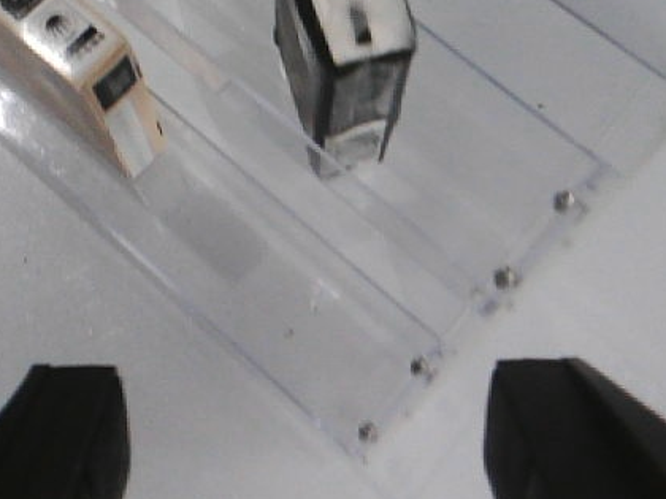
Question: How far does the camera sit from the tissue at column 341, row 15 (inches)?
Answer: 7.3 in

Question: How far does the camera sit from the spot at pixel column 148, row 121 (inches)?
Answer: 11.7 in

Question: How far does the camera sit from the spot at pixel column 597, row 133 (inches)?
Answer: 13.6 in

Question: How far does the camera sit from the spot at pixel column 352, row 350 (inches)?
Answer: 12.4 in

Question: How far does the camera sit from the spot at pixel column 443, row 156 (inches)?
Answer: 13.4 in

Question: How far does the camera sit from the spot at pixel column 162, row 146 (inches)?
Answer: 12.9 in

